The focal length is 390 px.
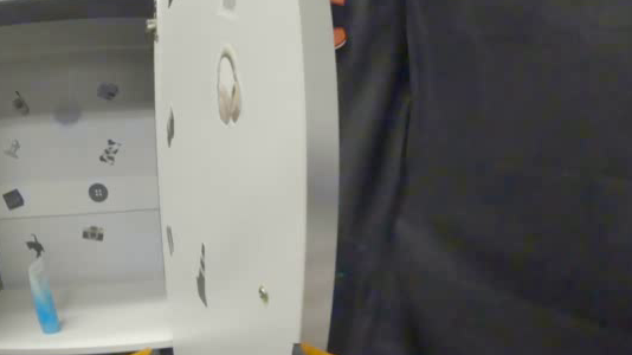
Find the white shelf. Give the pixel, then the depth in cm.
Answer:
(102, 328), 46.5 cm

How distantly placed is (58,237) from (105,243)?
97 millimetres

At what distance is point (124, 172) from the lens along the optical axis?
2.224 feet

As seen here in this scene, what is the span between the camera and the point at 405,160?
106.2 centimetres

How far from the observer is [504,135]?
79.7 cm

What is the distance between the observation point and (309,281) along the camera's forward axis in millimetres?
159

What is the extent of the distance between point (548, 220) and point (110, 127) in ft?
2.972

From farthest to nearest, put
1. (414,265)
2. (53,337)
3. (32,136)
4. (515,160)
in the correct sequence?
(414,265), (515,160), (32,136), (53,337)

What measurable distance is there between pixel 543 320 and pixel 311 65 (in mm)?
830

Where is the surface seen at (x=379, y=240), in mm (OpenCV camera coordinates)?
(183, 200, 1074)

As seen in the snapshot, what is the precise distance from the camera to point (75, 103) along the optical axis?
2.049 ft

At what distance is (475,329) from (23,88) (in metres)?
1.158

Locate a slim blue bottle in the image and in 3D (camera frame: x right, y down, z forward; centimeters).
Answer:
(43,298), at (-38.1, 19.9, 42.7)

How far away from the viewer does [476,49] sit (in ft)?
2.752

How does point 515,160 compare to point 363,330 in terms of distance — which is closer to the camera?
point 515,160

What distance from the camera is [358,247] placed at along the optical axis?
1.063 metres

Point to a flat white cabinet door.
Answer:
(238,150)

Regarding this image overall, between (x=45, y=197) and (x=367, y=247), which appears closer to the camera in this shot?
(x=45, y=197)

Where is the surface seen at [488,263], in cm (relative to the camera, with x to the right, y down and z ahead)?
(41.1, 21.5, 82.4)

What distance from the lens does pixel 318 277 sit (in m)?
0.161
